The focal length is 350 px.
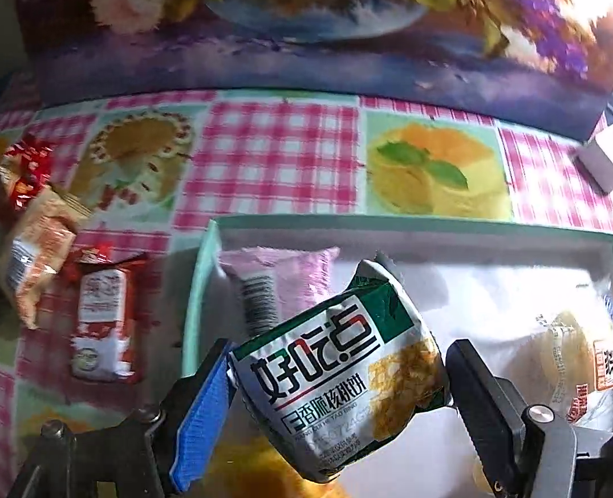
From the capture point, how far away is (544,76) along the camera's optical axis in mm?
220

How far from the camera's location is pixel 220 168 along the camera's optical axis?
0.804ft

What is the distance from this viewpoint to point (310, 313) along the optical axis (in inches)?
4.32

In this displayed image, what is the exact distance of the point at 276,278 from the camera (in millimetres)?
171

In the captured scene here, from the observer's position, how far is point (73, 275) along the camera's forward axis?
192 mm

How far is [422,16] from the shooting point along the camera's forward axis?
209 millimetres

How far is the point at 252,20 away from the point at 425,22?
133 mm

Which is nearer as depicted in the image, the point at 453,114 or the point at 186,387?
the point at 186,387

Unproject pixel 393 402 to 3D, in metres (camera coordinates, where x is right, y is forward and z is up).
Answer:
(0.027, 0.103, -0.050)

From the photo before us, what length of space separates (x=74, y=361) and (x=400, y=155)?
261mm

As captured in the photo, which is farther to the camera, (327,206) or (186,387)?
(327,206)

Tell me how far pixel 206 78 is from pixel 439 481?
345mm

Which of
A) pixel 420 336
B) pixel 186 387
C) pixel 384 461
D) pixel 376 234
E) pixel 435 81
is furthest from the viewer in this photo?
pixel 435 81

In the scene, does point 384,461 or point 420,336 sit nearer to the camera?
point 420,336

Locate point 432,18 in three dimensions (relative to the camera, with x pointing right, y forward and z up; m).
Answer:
(0.090, 0.209, 0.174)

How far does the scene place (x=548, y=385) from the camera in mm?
172

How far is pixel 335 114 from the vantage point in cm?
26.4

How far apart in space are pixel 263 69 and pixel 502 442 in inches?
11.45

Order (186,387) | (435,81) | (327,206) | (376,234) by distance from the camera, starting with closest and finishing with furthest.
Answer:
(186,387) < (376,234) < (327,206) < (435,81)

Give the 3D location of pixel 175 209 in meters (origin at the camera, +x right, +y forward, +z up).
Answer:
(-0.092, 0.232, 0.027)

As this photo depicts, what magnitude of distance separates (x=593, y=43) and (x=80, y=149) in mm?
460

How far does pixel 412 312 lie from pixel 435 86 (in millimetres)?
223

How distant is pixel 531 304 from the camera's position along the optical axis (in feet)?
0.636
